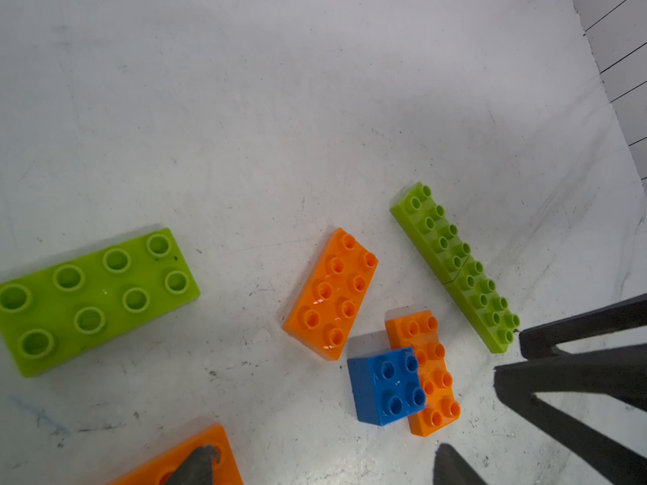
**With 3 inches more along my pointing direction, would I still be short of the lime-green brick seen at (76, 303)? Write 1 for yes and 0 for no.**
0

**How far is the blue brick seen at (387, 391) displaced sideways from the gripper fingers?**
Looks like 1.6 inches to the right.

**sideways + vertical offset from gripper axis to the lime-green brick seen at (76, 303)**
3.2 inches to the left and 1.1 inches up, then it's aligned.

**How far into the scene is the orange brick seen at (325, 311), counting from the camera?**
Roughly 6.4 inches.

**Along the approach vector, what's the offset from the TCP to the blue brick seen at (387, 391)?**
Something like 2.2 inches.

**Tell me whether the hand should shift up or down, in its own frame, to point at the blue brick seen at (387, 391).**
In the gripper's frame, the vertical direction toward the blue brick seen at (387, 391) is down.

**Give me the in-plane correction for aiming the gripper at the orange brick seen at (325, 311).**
Needs 0.4 inches to the right and 0.0 inches up to point at the orange brick seen at (325, 311).

